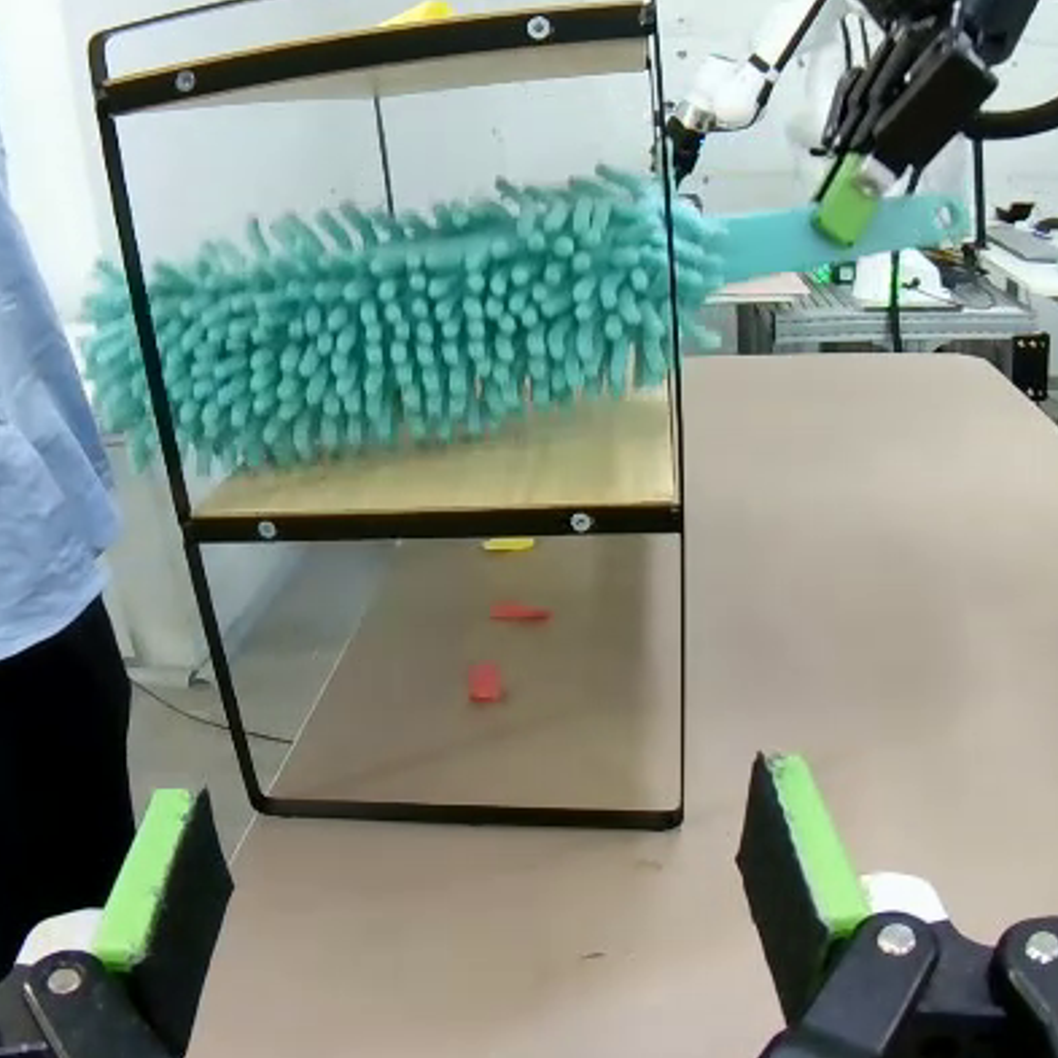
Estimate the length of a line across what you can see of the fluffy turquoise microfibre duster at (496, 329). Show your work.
Real size ≈ 8.9 cm
Edges: (477, 204), (510, 420)
Size in the image = √((510 - 477)² + (420 - 204)²) = 219 px
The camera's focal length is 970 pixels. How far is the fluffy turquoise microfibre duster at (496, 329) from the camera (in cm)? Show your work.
Distance = focal length × real size / size in the image = 970 × 8.9 / 219 = 39.4 cm
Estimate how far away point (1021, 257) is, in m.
1.930
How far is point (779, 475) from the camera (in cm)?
75.0
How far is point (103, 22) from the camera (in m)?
1.819
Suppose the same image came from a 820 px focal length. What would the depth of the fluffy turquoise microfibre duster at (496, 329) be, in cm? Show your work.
Distance = focal length × real size / size in the image = 820 × 8.9 / 219 = 33.3 cm
